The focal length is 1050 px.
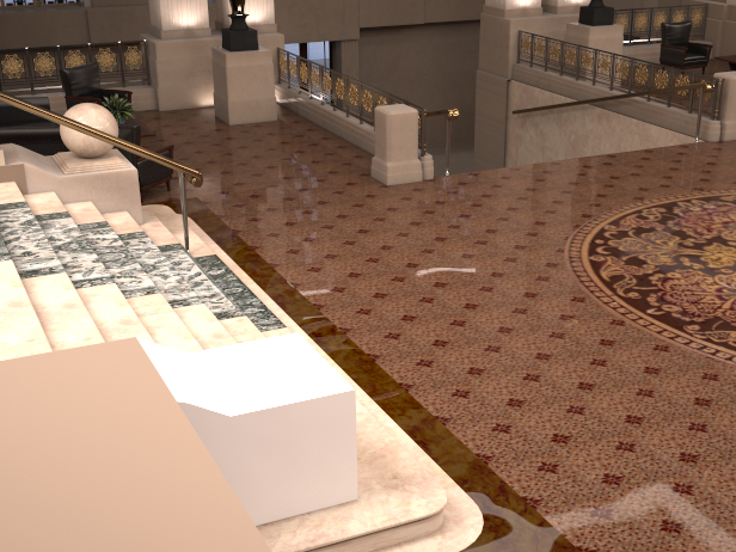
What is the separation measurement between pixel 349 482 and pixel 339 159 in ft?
25.9

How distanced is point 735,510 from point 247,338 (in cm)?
339

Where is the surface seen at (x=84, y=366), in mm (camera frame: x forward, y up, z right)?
(5345, -458, -1428)

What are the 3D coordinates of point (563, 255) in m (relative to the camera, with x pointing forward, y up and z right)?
(9.71, 0.19, 1.81)

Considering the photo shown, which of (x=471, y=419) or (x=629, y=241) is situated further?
(x=629, y=241)

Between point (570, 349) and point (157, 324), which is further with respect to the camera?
point (570, 349)

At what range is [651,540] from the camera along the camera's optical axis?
17.9 feet

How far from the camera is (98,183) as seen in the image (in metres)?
9.43

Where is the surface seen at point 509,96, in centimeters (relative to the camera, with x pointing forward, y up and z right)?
(1807, 304, 241)

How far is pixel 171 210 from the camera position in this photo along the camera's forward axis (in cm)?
1061

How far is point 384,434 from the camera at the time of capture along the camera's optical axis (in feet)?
20.6

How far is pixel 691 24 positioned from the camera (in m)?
18.4

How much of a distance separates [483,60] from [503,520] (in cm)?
1401

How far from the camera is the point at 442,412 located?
6850mm

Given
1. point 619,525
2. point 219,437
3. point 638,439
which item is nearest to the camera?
point 219,437

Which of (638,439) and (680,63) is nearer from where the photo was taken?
(638,439)

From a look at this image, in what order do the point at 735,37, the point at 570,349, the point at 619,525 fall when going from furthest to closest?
the point at 735,37 > the point at 570,349 > the point at 619,525

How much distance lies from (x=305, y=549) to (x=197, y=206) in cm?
658

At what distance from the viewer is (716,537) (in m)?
5.48

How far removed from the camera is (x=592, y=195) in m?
11.5

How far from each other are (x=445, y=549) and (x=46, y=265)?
3.42 metres

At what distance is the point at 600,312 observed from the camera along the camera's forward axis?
841 cm

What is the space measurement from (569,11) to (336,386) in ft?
47.2
